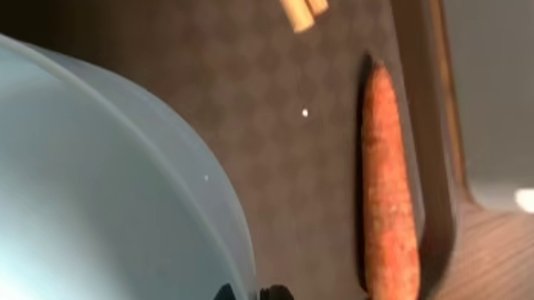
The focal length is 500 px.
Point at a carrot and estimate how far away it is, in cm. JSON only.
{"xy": [392, 273], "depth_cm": 25.0}
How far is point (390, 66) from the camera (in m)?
0.275
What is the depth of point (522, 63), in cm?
26.3
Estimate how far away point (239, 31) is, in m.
0.231
